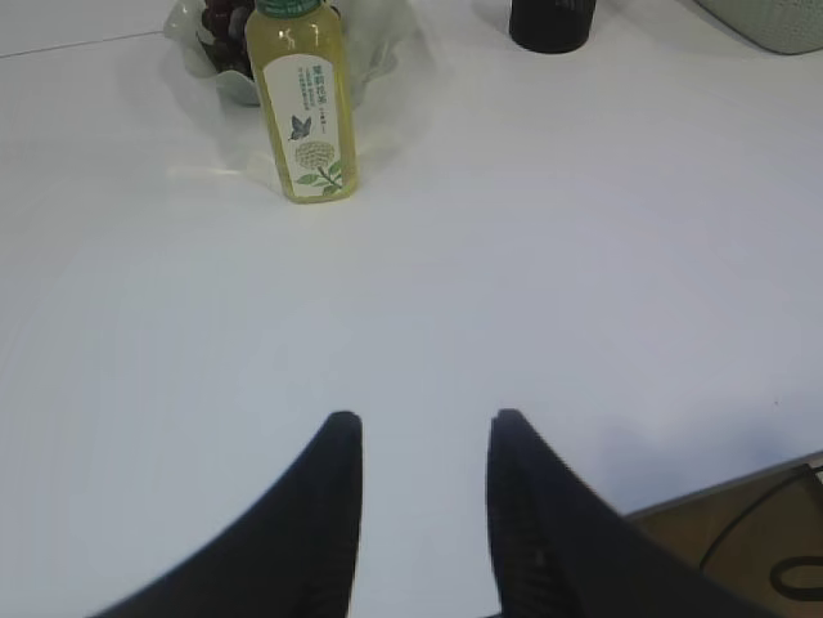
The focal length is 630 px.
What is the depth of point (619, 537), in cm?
7.7
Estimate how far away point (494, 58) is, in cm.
61.4
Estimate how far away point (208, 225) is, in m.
0.48
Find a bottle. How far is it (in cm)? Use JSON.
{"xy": [296, 48], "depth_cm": 39.4}
